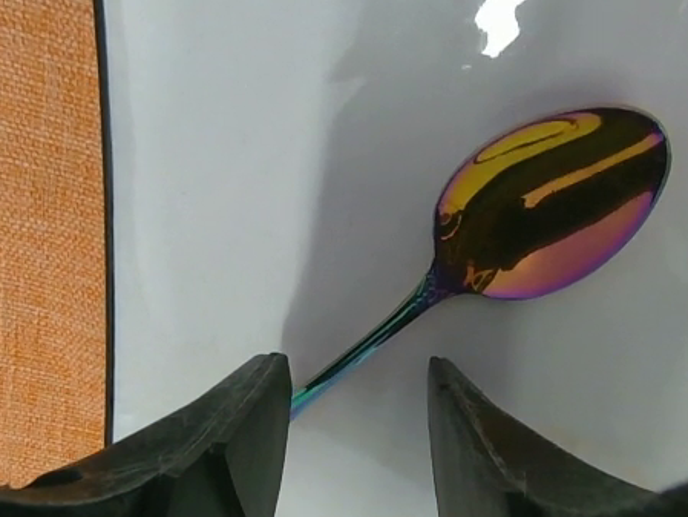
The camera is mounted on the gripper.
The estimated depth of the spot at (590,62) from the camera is 11.5cm.
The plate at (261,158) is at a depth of 14.4cm.
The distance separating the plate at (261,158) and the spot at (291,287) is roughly 3.2cm.
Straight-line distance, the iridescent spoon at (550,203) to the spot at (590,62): 2.8cm.
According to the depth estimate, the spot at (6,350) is 18.9cm from the camera.
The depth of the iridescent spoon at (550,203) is 11.7cm.
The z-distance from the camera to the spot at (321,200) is 14.3cm.
